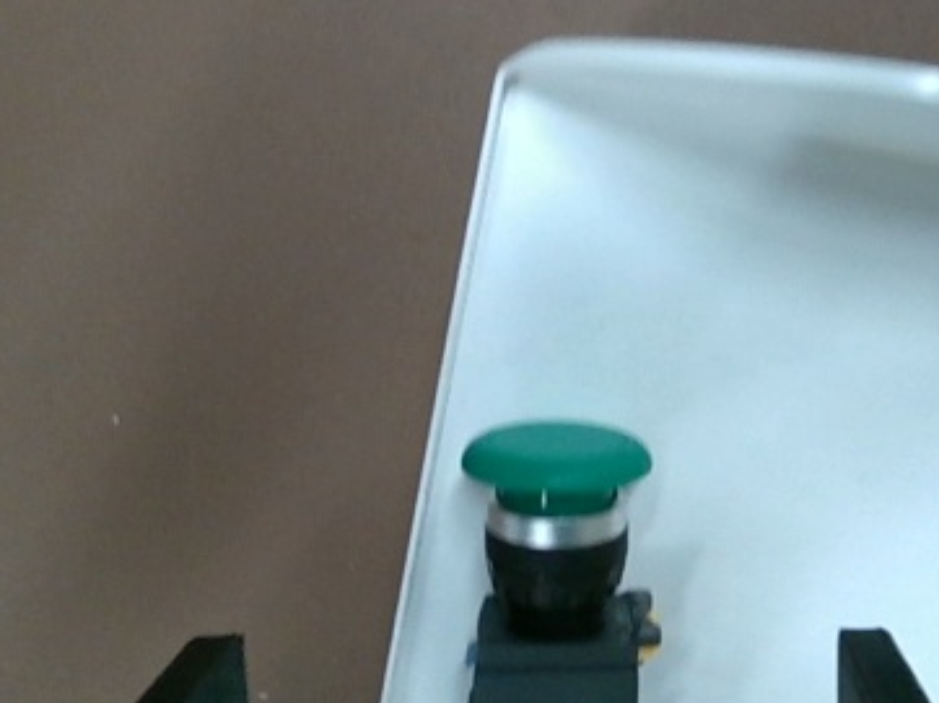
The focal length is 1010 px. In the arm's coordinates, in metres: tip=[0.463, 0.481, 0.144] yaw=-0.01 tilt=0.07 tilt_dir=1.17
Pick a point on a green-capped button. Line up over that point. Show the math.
Green-capped button: at (546, 468)
Spot straight below the gripper: (546, 589)
Gap right in the picture ≈ 0.001 m
Gap up in the picture ≈ 0.024 m
Picture right, in the arm's axes = (cos(yaw), sin(yaw)) = (cos(-0.01), sin(-0.01)) = (1.000, -0.010)
Picture up, in the arm's axes = (-sin(yaw), cos(yaw)) = (0.010, 1.000)
Move = gap right × picture right + gap up × picture up = 0.001 × (1.000, -0.010) + 0.024 × (0.010, 1.000) = (0.001, 0.024) m
New position = tip + move = (0.463, 0.481) + (0.001, 0.024) = (0.464, 0.505) m
Distance to move = √(0.001² + 0.024²) = 0.024 m
Lined up to begin with (within 0.02 m)? 0.024 ≥ 0.02, so no
